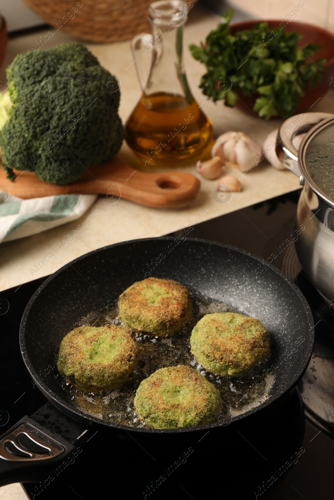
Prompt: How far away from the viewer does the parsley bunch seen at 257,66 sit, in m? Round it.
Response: It's 0.94 metres away.

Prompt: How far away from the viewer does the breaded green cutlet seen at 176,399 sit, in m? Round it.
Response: It's 0.63 metres away.

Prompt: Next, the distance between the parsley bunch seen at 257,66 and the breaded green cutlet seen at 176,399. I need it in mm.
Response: Just about 489 millimetres.

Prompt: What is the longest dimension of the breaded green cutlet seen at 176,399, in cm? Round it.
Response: About 7 centimetres, I think.

